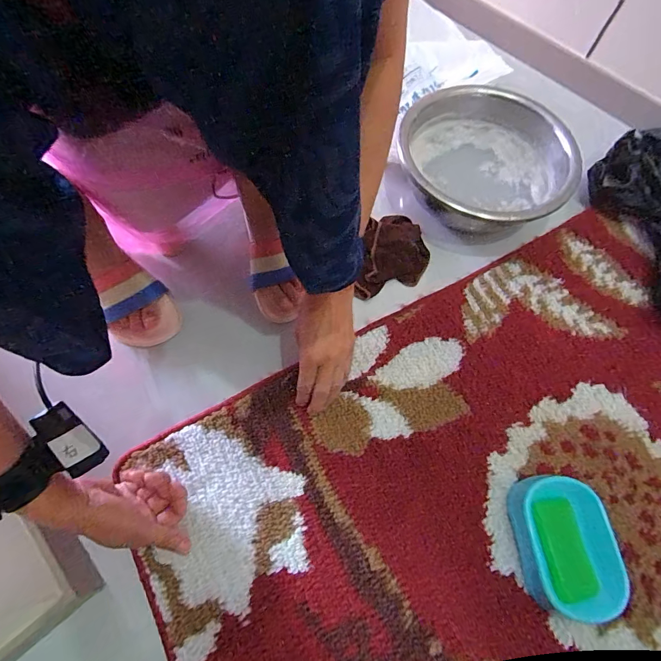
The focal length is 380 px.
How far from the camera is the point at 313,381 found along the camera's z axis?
0.467 metres

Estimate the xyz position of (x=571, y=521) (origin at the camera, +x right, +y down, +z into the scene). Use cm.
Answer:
(28.4, 22.5, 44.5)

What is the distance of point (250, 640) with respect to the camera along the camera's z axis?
412 millimetres

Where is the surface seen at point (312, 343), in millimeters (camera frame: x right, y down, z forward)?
(-22, 16, 446)

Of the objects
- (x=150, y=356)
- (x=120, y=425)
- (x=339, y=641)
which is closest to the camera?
(x=339, y=641)

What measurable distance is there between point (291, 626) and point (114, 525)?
22.2 centimetres

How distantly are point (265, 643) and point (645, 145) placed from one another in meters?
0.951

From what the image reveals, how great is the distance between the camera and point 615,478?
498 mm

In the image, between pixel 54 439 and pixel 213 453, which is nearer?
pixel 54 439

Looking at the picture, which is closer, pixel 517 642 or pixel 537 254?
pixel 517 642

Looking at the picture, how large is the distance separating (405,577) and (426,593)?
2.9 centimetres

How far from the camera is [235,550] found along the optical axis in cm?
44.6

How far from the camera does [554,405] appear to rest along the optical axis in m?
0.532

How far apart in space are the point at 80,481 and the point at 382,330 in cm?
41.1

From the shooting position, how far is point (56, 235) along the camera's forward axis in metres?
0.333

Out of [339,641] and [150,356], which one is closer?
[339,641]

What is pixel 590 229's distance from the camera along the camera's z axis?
0.665m

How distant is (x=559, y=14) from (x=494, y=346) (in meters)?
0.703

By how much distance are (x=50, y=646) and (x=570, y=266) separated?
2.865 ft

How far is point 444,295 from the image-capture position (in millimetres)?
595

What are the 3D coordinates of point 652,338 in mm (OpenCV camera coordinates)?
(490, 13, 575)

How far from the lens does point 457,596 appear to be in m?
0.438

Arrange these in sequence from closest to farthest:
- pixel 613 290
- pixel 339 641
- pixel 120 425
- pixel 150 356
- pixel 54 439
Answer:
1. pixel 54 439
2. pixel 339 641
3. pixel 120 425
4. pixel 150 356
5. pixel 613 290
